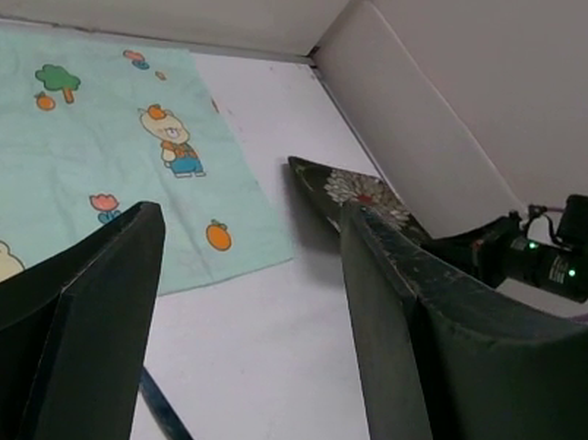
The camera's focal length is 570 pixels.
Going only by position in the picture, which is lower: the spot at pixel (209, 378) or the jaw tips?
the spot at pixel (209, 378)
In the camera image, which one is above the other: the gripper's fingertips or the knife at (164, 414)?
the gripper's fingertips
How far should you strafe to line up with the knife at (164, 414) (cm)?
left 8.6
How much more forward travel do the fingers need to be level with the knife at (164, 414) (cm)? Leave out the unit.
5.1
